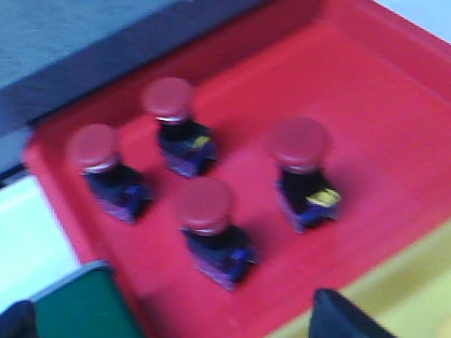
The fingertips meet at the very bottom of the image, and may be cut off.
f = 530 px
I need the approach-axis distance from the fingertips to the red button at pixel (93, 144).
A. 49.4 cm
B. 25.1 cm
B

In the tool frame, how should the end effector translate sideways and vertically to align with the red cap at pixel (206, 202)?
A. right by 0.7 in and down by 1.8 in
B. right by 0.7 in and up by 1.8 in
A

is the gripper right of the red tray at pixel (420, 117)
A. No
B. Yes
A

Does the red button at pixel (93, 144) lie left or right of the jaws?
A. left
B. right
A

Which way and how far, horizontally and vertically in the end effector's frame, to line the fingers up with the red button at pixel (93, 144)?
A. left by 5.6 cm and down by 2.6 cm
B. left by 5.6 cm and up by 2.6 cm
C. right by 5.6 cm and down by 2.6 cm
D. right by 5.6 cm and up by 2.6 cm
A

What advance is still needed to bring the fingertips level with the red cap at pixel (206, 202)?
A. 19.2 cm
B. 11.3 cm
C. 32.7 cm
A

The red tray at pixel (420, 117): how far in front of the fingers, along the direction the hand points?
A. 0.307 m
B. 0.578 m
A

